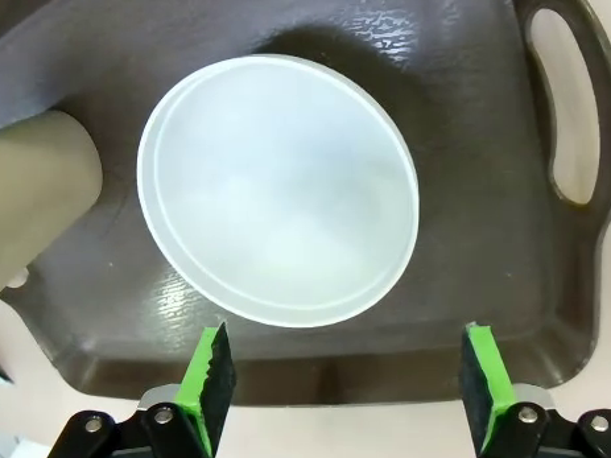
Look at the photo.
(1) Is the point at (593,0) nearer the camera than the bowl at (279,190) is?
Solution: Yes
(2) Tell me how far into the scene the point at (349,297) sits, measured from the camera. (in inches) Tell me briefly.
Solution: The z-distance from the camera to the point at (349,297) is 7.8 inches.
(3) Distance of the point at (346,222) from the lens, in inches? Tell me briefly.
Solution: The distance between the lens and the point at (346,222) is 8.9 inches.
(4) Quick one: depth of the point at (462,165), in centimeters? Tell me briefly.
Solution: From the lens, the point at (462,165) is about 20.8 centimeters away.
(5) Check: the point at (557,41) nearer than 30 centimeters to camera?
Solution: Yes
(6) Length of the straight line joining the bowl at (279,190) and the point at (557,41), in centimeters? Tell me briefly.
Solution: The distance of the bowl at (279,190) from the point at (557,41) is about 14.4 centimeters.
